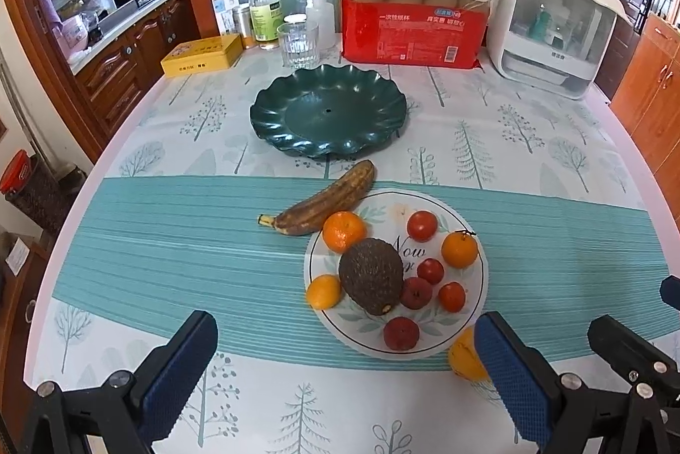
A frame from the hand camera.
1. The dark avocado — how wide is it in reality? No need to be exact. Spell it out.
Seven centimetres
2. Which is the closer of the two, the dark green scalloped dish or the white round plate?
The white round plate
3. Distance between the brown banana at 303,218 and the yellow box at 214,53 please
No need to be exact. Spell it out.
Forty-nine centimetres
